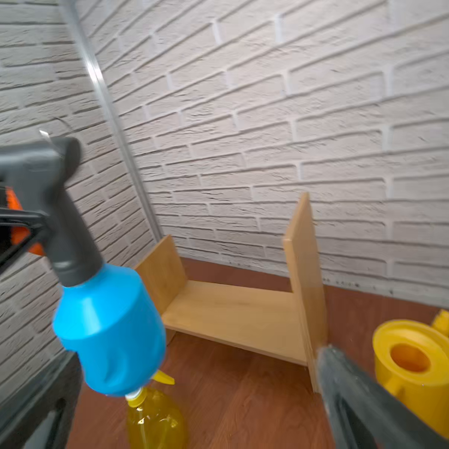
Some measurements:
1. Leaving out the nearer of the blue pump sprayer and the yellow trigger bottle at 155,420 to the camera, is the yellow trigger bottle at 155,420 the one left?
yes
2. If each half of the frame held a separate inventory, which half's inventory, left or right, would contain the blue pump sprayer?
left
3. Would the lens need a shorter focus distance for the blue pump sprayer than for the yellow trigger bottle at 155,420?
yes
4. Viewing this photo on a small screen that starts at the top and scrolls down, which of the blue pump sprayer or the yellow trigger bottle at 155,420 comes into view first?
the blue pump sprayer
